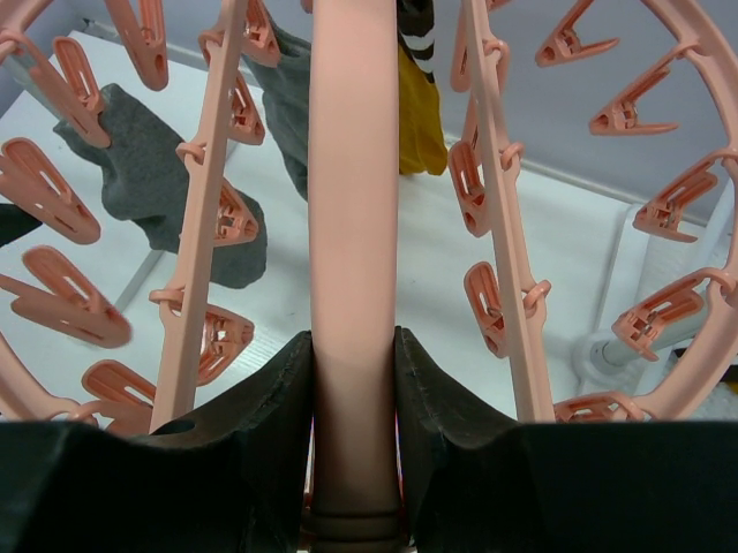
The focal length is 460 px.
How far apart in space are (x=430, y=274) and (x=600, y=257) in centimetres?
19.8

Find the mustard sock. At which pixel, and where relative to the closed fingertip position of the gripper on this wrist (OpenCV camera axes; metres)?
[418,104], offset (0.043, -0.162, 0.220)

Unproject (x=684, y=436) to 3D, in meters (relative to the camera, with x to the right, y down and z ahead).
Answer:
(0.023, 0.012, 0.033)

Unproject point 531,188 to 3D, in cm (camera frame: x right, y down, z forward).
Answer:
(19.8, -11.3, 56.3)

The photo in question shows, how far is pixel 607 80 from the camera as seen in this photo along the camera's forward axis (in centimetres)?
44.6

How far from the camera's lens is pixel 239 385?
0.317 feet

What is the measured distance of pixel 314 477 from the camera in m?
0.129

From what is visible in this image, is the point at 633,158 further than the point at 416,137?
Yes

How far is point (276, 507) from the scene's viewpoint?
0.255 ft

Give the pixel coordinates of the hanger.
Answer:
(352, 230)

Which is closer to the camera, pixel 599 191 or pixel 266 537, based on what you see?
pixel 266 537

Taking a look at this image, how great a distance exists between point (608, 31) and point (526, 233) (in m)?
0.219

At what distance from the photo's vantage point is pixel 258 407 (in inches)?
3.31

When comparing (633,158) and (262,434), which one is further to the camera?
(633,158)

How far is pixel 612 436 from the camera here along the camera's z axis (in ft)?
0.110

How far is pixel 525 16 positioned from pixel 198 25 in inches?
17.98

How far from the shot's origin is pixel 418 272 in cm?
53.4

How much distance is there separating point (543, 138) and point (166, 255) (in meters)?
0.480

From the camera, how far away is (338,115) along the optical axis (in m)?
0.137
